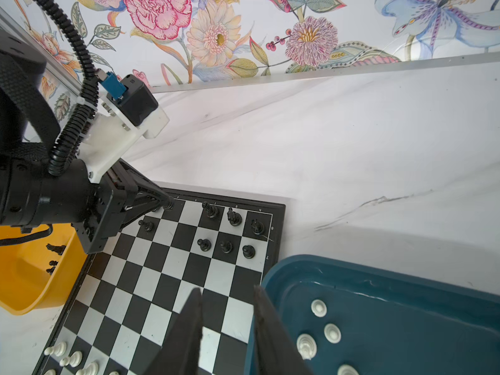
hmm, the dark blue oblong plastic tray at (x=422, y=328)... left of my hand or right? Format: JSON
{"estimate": "right"}
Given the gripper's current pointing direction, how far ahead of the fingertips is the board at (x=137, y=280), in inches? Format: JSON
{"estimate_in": 6.1}
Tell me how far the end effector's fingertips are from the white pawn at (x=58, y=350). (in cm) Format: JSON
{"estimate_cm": 35.9}
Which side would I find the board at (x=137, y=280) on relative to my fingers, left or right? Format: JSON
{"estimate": "left"}
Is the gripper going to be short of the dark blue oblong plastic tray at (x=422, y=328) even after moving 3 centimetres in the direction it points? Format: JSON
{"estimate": true}
